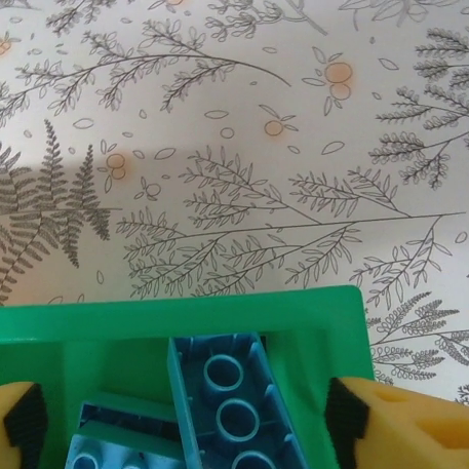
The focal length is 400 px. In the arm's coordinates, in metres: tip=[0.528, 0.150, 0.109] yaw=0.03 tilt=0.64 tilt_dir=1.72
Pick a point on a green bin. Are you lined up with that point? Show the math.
Green bin: pixel (148, 323)
Where the gripper would land if lowered straight down: (196, 377)
Offset right in the image: about -0.010 m
Offset up in the image: about 0.017 m
Image right, in the arm's axes = (cos(yaw), sin(yaw)) = (cos(0.03), sin(0.03)) = (1.000, 0.030)
Image up, in the arm's axes = (-sin(yaw), cos(yaw)) = (-0.030, 1.000)
Move = offset right * image right + offset up * image up = -0.010 * (1.000, 0.030) + 0.017 * (-0.030, 1.000) = (-0.011, 0.017) m
Goal = tip + move = (0.528, 0.150) + (-0.011, 0.017) = (0.517, 0.167) m
Length of the move = sqrt((-0.011)^2 + 0.017^2) = 0.02025 m
Lined up (within 0.02 m)? 0.02025 >= 0.02, so no
